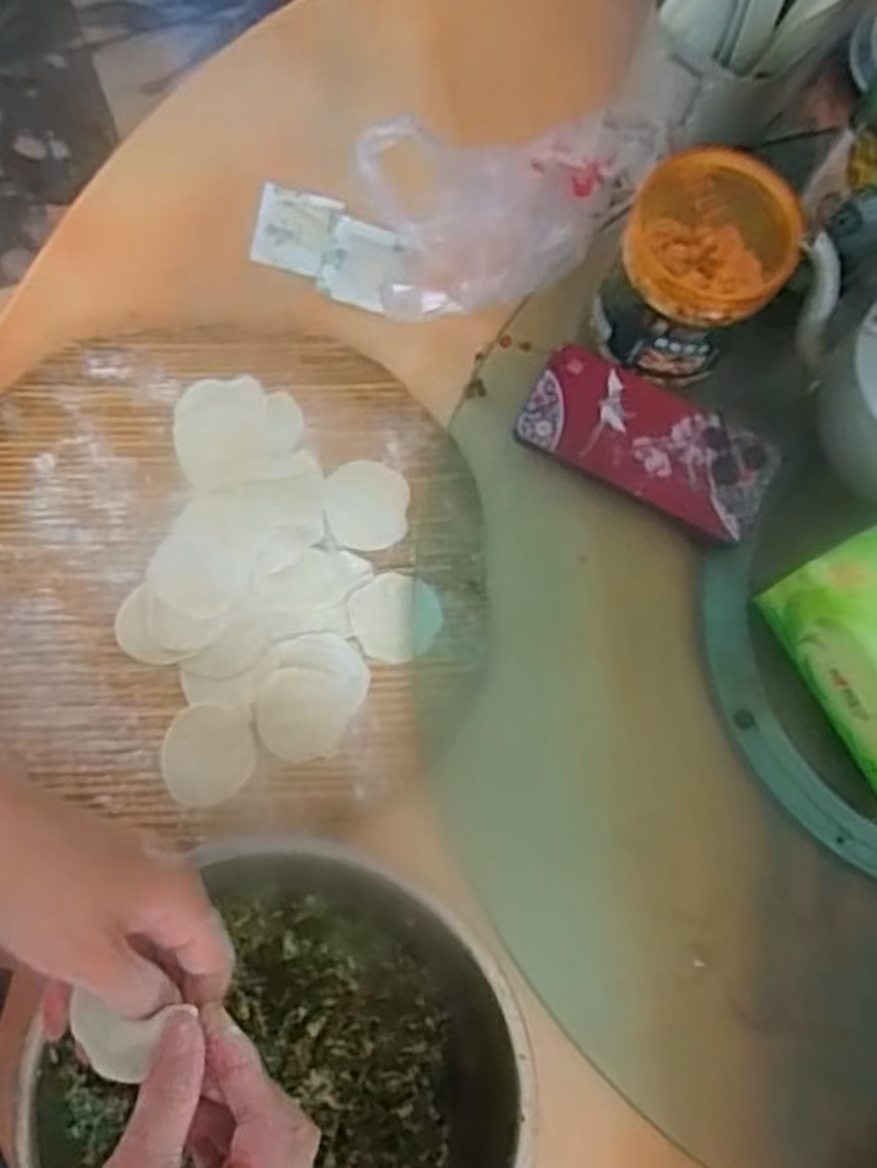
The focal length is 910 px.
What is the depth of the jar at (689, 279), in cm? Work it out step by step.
Endpoints: (762, 163), (626, 367)
True span ≈ 15.4 cm
Span in pixels = √((762 - 626)² + (367 - 163)²) = 245 px
Distance = focal length × true span / span in pixels = 910 × 15.4 / 245 = 57.2 cm
